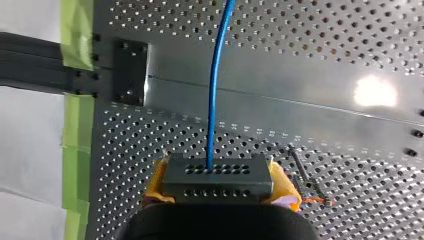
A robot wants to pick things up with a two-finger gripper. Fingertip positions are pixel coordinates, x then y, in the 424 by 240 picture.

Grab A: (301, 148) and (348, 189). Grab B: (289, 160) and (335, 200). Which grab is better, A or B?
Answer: B

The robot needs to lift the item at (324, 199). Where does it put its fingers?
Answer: [[295, 193], [326, 169]]

